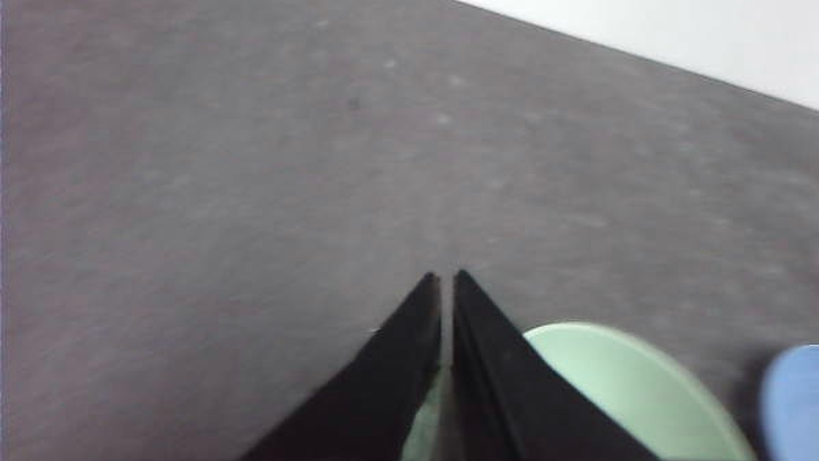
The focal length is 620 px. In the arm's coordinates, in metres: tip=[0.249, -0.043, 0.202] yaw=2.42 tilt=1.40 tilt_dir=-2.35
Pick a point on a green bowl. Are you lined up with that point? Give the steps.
Green bowl: at (630, 394)
Where the gripper would land if lowered vertically: below the picture
Offset right in the picture ≈ 0.148 m
Offset up in the picture ≈ 0.117 m
Picture right, in the arm's axes = (cos(yaw), sin(yaw)) = (cos(2.42), sin(2.42)) = (-0.751, 0.661)
Picture up, in the arm's axes = (-sin(yaw), cos(yaw)) = (-0.661, -0.751)
Move = offset right × picture right + offset up × picture up = 0.148 × (-0.751, 0.661) + 0.117 × (-0.661, -0.751) = (-0.188, 0.010) m
Goal = tip + move = (0.249, -0.043) + (-0.188, 0.010) = (0.061, -0.033) m
Distance to move = √((-0.188)² + 0.010²) = 0.188 m
Lined up (within 0.02 m)? 0.188 ≥ 0.02, so no
